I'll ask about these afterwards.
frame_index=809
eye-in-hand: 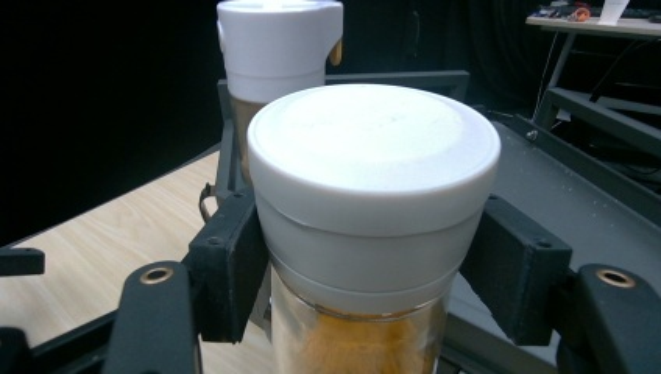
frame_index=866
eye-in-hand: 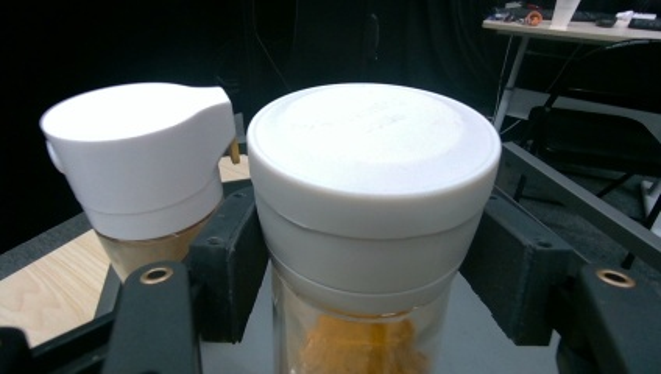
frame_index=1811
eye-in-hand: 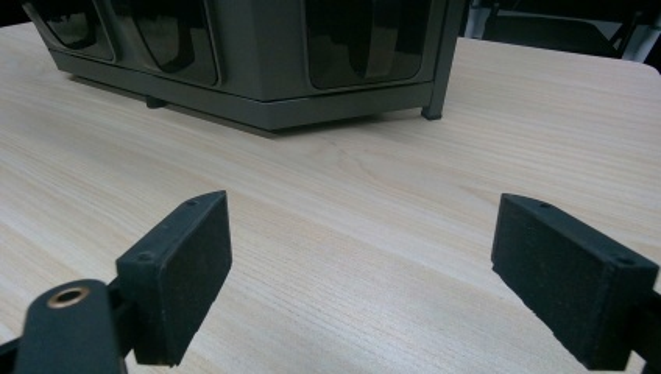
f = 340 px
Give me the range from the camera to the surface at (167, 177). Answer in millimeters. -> 151 millimetres, roughly.
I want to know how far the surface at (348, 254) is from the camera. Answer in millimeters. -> Roughly 116 millimetres.
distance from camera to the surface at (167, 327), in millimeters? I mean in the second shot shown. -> That's 53 millimetres.
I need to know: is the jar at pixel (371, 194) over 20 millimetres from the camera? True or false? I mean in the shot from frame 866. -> True.
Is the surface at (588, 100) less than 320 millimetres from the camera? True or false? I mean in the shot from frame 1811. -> True.
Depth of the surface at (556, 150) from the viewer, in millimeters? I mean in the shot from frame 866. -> Approximately 1210 millimetres.
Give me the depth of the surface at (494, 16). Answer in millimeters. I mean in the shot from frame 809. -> 2364 millimetres, roughly.
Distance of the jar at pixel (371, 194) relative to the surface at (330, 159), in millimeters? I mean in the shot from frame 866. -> ~12 millimetres
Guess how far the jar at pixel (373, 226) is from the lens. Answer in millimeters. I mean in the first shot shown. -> 60 millimetres, roughly.
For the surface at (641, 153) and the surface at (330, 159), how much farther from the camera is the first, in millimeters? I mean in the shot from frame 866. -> My estimate is 1107 millimetres.
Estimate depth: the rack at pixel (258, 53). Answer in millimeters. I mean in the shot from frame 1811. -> The depth is 149 millimetres.
